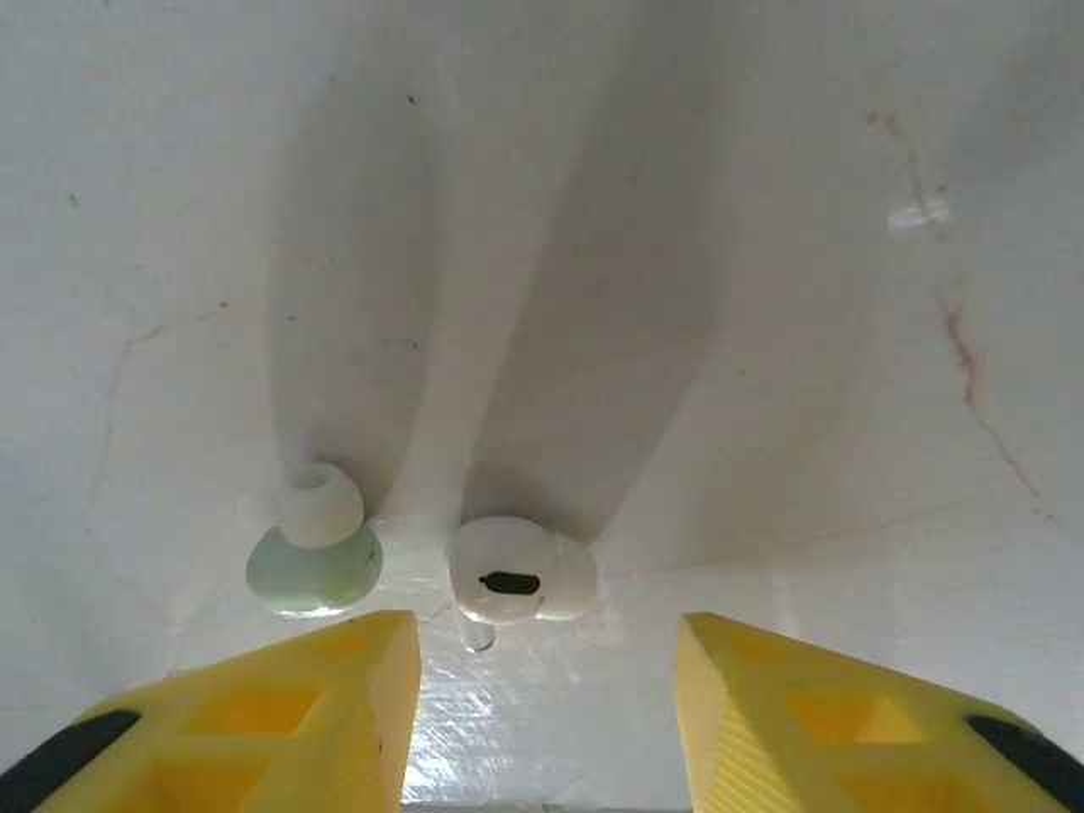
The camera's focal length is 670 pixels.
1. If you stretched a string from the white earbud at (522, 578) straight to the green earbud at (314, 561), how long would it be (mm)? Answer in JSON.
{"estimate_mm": 31}
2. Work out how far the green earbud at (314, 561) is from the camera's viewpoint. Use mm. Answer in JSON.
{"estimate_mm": 97}
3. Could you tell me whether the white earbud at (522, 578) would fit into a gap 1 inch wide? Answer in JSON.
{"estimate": true}
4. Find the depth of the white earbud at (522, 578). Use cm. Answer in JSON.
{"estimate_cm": 9.2}
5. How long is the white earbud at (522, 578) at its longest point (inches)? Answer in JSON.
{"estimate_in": 0.9}
